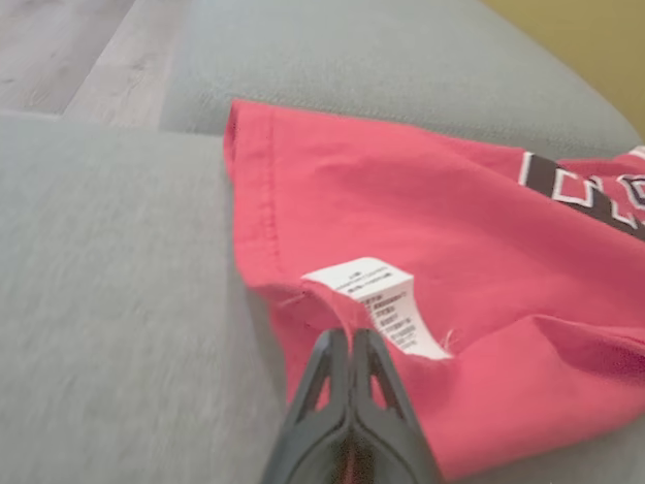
What is the depth value of the white label seen at 379,303 in cm?
16.0 cm

Would you say the surface at 268,27 is behind the surface at 368,373, depth-wise, from the camera's view? Return a boolean.
true

hey which is further back, the surface at 587,22 or the surface at 421,290
the surface at 587,22

Camera-wise, the surface at 361,103 or the surface at 109,324, which is closer?
the surface at 109,324

How far does the camera sit from the surface at 60,321 in cm?
17.6 cm

